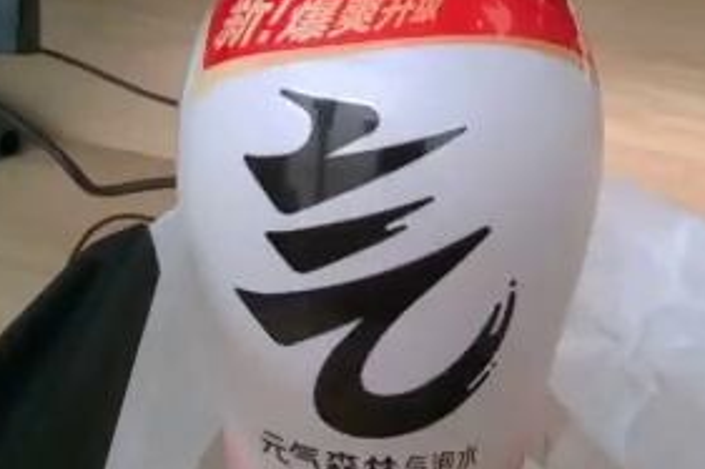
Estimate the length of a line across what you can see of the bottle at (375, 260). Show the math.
Actual size ≈ 5.5 cm
Edges: (199, 260), (580, 260)
Size in pixels = 580 − 199 = 381 px
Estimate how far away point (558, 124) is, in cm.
10.9
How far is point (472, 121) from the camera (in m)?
0.102
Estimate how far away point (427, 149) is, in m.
0.101
